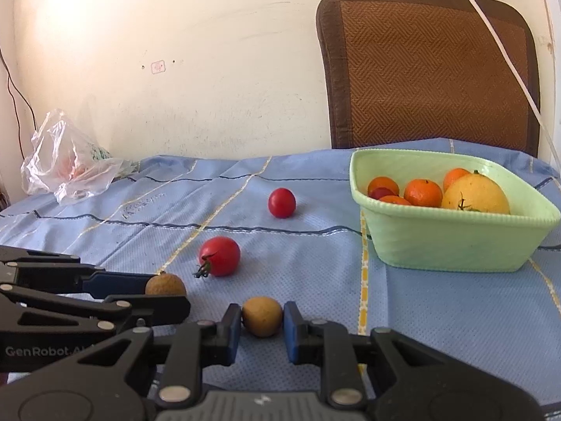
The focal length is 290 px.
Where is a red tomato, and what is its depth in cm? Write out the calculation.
Pixel: (281, 203)
Opposite edges: (282, 187), (282, 218)
Apparent span = 218 − 187 = 31 px
Real span ≈ 3.0 cm
Depth = focal length × real span ÷ apparent span = 290 × 3.0 ÷ 31 = 28.1 cm
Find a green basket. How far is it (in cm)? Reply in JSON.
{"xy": [409, 236], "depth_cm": 16.9}
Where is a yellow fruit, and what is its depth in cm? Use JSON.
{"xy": [472, 192], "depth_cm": 17.0}
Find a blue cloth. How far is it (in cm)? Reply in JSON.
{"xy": [502, 323], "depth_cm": 12.9}
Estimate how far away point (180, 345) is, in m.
0.081
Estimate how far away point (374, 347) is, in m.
0.083
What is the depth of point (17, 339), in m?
0.073
